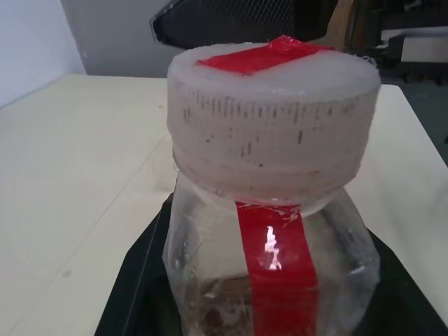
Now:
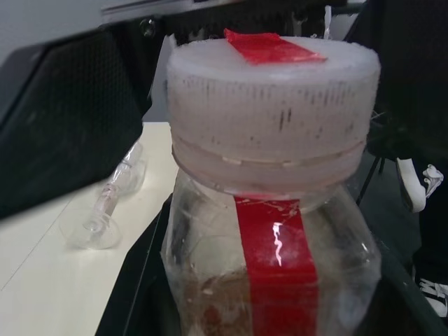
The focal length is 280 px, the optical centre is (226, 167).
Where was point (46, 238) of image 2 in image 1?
[134, 176]
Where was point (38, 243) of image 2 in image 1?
[127, 180]
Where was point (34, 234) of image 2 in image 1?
[123, 172]
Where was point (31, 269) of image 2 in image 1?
[121, 200]
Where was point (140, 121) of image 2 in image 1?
moved
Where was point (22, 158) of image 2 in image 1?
out of view
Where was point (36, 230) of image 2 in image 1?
[124, 168]
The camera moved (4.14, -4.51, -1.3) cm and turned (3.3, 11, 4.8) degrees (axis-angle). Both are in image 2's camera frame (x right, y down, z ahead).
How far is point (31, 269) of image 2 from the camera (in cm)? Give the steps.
Same point in image 1: (121, 200)
Lens distortion: too large to triangulate
Depth by eye ≈ 31.1 cm
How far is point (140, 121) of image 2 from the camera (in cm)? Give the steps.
Same point in image 1: it moved, so can't triangulate
Depth by eye ≈ 6.9 cm
